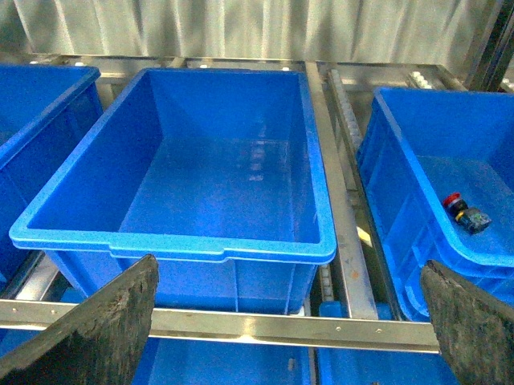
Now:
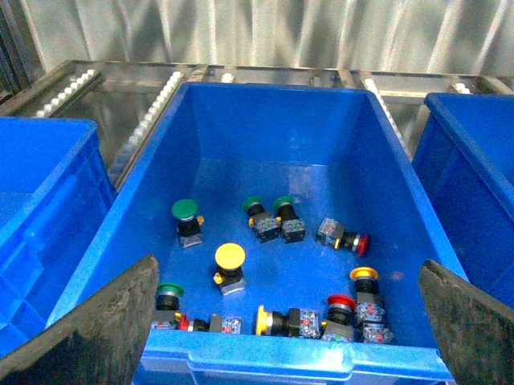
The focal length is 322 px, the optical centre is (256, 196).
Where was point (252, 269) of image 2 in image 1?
hidden
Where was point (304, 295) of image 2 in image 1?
hidden
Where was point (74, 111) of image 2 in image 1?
hidden
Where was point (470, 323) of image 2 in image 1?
on the gripper
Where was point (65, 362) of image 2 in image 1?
on the gripper
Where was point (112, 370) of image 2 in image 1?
on the gripper
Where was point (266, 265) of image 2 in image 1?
hidden
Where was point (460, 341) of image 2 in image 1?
on the gripper
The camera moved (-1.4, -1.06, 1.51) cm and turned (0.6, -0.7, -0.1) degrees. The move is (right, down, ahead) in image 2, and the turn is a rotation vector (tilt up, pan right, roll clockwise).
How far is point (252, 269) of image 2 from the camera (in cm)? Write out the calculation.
In image 1: hidden, so can't triangulate
Estimated depth ≈ 48.8 cm
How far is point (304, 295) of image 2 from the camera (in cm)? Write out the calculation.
In image 1: hidden, so can't triangulate
Estimated depth ≈ 45.2 cm
